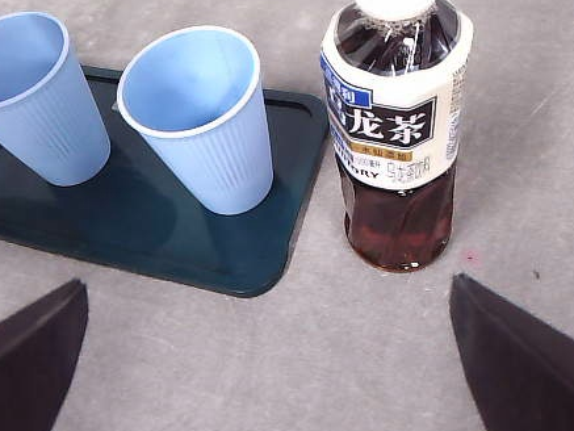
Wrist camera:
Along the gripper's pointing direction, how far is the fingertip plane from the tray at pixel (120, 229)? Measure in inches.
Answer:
10.2 inches
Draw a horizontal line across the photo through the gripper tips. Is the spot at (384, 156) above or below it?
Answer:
Above
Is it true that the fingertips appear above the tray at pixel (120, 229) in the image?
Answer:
No
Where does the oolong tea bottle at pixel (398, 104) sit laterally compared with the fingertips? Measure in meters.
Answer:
Right: 0.051 meters
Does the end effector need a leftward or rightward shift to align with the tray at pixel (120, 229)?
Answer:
Left
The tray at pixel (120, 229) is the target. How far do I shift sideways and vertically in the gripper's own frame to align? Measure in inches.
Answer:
Left: 4.0 inches / down: 4.9 inches
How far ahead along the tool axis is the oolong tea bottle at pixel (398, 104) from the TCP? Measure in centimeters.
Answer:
11.9 centimeters
